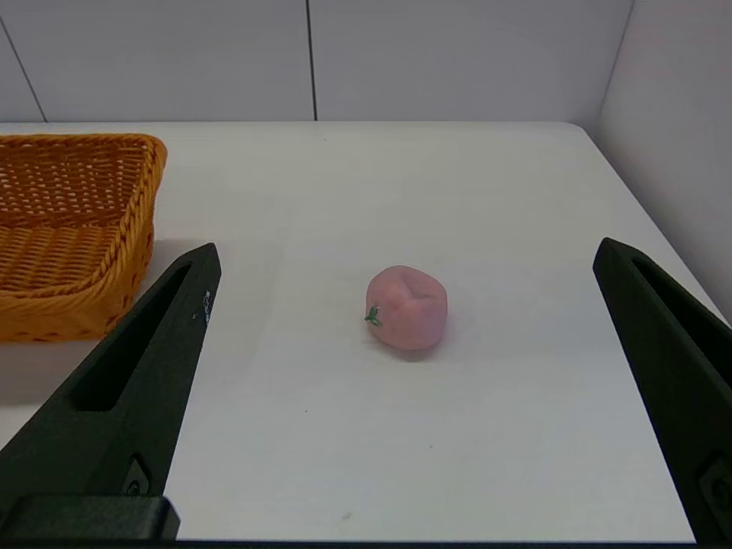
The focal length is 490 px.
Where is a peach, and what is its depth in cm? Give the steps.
Location: (407, 307)
Edges: (366, 302), (448, 316)
Span in pixels = sqrt((448 - 366)^2 + (316 - 302)^2) = 83 px
True span: about 5.4 cm
Distance = focal length * true span / span in pixels = 490 * 5.4 / 83 = 31.9 cm
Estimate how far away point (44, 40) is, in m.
0.608
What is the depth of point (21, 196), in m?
0.422
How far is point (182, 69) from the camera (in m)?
0.625
